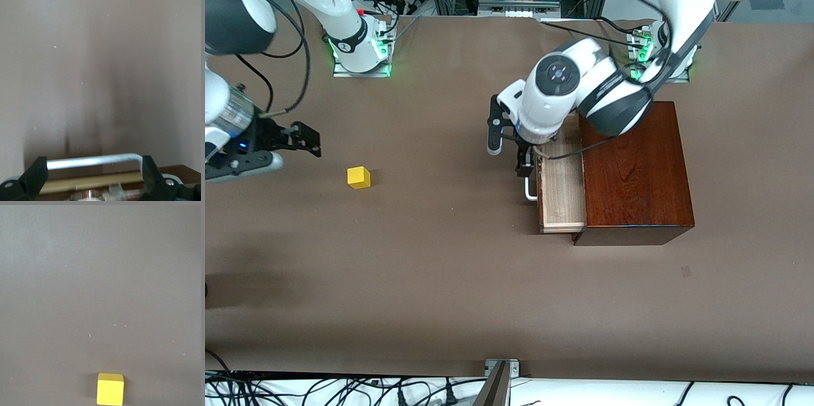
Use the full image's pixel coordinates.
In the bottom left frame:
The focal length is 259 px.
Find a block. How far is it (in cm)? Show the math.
Position in the image: (110, 389)
Edges: (110, 373), (110, 405)
Apparent size = 405 - 373 = 32 px
Physical size ≈ 6.4 cm
Distance = focal length × physical size / apparent size = 259 × 6.4 / 32 = 51.8 cm
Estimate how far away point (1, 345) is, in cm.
53.4
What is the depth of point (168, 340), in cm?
50.9
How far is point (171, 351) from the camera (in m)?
0.51
